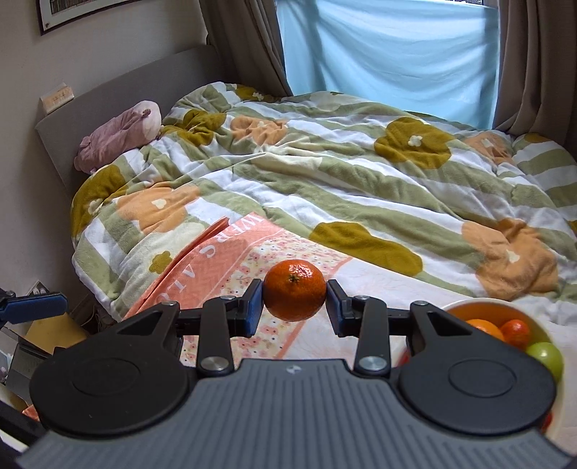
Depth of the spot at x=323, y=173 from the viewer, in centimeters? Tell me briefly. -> About 75.5 cm from the camera.
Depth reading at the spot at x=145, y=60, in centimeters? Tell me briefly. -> Depth: 106.0 cm.
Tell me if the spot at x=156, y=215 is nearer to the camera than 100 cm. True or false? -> True.
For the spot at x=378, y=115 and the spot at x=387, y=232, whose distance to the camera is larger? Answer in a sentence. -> It would be the spot at x=378, y=115.
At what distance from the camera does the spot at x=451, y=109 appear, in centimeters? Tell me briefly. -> Estimated at 109.4 cm.
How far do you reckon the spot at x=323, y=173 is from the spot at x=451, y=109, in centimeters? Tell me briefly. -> Best guess: 89.8 cm.
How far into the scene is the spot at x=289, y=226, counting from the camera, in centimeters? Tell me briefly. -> Maybe 65.0 cm.
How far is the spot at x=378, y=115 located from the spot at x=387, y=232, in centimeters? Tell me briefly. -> Roughly 56.3 cm.
